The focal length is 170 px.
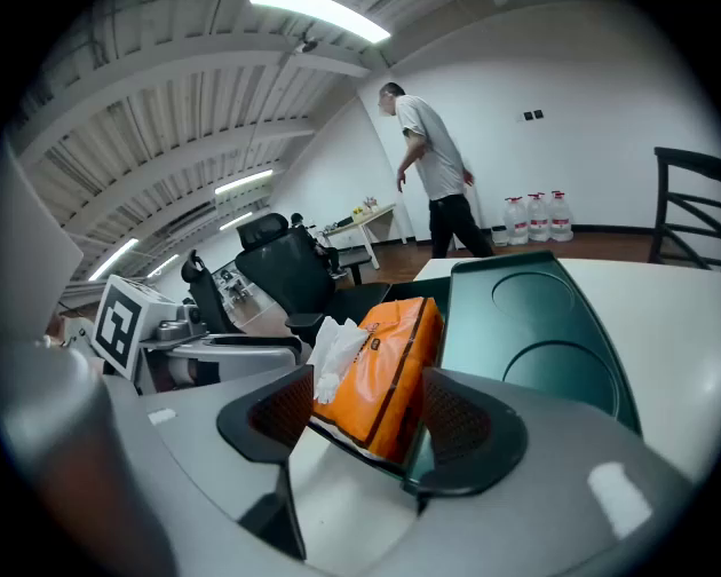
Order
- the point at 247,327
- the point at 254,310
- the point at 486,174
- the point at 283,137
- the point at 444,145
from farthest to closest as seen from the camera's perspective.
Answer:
the point at 254,310
the point at 247,327
the point at 283,137
the point at 486,174
the point at 444,145

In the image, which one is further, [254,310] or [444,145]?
[254,310]

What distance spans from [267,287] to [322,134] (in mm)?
3172

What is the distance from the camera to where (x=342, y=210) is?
128.14 inches

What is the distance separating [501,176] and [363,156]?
77.56 inches

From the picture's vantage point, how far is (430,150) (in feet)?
2.776

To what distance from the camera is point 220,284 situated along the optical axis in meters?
4.229

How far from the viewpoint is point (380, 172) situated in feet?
7.626

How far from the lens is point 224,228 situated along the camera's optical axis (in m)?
4.169

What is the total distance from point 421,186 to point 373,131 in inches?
44.10

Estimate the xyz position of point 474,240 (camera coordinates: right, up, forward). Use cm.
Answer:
(76.3, 31.8, 101.2)

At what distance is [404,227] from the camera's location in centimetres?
267.6

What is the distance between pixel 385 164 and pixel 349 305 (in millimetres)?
2293

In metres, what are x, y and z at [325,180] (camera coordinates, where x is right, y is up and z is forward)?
(-0.697, 2.132, 3.053)

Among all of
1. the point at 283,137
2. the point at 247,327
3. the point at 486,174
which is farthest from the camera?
the point at 247,327

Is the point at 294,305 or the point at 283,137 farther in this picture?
the point at 283,137

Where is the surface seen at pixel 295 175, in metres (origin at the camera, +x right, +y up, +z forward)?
(-1.520, 2.624, 3.484)

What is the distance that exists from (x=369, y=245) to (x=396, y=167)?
1.128 m

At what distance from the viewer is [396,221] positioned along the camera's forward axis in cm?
269.4

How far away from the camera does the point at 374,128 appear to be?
1930mm

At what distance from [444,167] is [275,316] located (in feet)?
10.517

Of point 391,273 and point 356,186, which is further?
point 356,186

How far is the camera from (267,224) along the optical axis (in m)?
0.944
